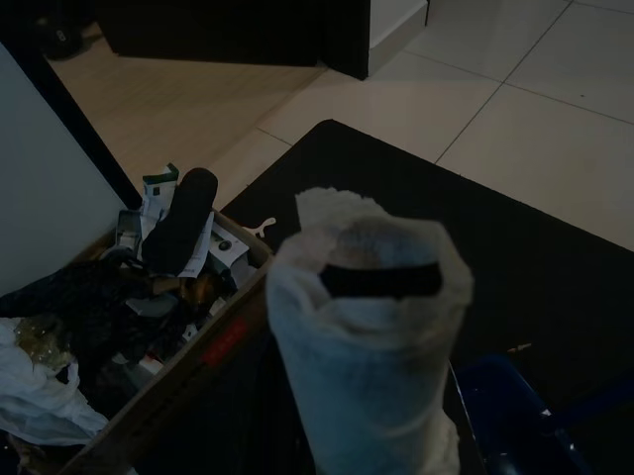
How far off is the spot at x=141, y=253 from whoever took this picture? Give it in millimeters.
708
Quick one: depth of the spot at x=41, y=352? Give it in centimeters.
54.0
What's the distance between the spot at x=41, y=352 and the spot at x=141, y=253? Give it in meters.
0.218
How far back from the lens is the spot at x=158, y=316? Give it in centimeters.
61.2
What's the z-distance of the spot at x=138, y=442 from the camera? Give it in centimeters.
61.2
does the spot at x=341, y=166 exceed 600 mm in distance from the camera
yes
